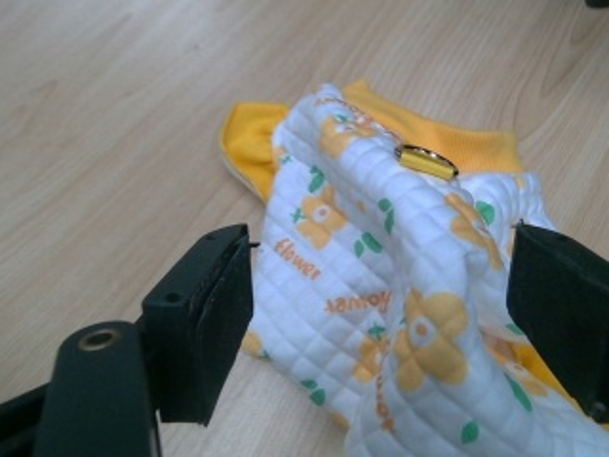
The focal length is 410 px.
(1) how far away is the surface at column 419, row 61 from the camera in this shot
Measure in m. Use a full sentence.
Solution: From where the picture was taken, the surface at column 419, row 61 is about 0.26 m away.
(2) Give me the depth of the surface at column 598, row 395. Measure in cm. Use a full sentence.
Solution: From where the picture was taken, the surface at column 598, row 395 is about 7 cm away.
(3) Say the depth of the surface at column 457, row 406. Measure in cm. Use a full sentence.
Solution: Along the camera's viewing axis, the surface at column 457, row 406 is 11 cm out.
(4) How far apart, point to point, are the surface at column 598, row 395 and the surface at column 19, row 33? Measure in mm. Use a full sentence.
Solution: A string stretched from the surface at column 598, row 395 to the surface at column 19, row 33 would measure 387 mm.
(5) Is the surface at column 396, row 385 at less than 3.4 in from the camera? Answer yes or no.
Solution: no
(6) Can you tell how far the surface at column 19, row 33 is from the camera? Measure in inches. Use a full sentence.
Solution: The surface at column 19, row 33 sits 12 in from the camera.
